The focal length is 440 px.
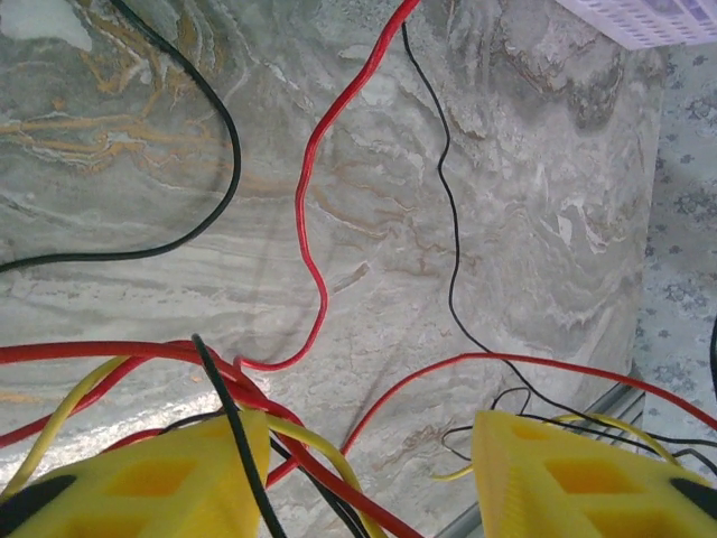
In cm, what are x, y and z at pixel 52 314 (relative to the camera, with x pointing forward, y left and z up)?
(13.6, 9.8, -1.4)

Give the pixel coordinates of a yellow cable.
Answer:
(303, 437)

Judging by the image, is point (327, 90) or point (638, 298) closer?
point (327, 90)

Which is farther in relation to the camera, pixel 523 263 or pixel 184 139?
pixel 523 263

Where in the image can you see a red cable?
[301,202]

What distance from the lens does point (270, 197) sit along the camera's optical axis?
0.182 meters

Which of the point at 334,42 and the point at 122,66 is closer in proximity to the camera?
the point at 122,66

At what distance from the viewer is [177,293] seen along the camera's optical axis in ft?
0.531

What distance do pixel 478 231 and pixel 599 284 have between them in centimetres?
23.0

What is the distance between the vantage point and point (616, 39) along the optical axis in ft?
1.234

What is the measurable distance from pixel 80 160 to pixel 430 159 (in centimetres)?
16.9

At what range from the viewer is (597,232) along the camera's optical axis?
0.421 meters

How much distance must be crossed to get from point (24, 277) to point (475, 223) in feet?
0.763

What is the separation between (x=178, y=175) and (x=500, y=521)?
143mm

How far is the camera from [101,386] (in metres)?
0.144

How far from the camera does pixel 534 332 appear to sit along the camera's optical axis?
1.183ft

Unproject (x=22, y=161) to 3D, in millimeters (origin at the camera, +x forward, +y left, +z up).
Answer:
(126, 99, 31)

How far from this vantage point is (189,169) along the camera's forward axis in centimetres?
15.8

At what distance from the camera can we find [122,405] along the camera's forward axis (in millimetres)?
154
